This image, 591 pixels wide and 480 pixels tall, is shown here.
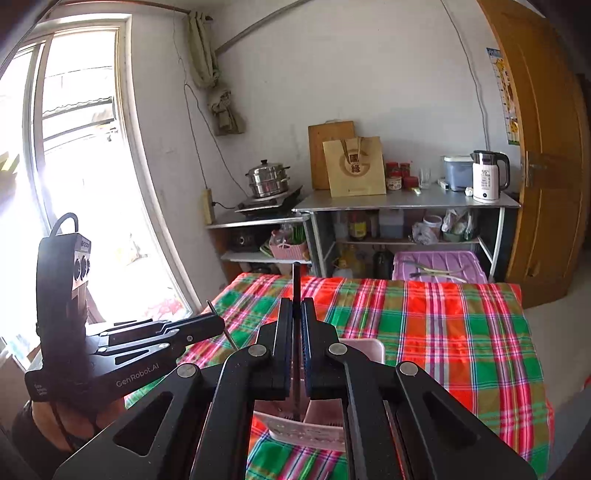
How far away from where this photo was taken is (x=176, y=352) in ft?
0.410

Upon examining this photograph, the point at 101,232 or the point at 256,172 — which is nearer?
the point at 256,172

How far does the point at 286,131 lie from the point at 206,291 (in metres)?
1.251

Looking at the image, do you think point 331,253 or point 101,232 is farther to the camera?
point 101,232

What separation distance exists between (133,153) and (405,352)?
150.0 cm

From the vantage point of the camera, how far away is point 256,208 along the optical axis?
127.2cm

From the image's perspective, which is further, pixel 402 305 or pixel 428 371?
pixel 402 305

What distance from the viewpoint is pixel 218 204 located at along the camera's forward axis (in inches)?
60.06

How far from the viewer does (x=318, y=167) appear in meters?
1.433

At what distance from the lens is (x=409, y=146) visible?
3.860ft

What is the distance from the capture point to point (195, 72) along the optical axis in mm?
1125

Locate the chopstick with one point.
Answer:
(296, 284)

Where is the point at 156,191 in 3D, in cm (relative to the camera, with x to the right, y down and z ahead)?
(-79.8, -32.4, 111.6)

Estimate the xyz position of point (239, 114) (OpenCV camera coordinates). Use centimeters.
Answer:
(-41.1, -101.9, 148.7)

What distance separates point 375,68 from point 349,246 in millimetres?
1228

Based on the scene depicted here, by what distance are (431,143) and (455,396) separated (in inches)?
54.13

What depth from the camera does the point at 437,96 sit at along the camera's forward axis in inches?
36.99

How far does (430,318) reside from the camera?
0.378 m
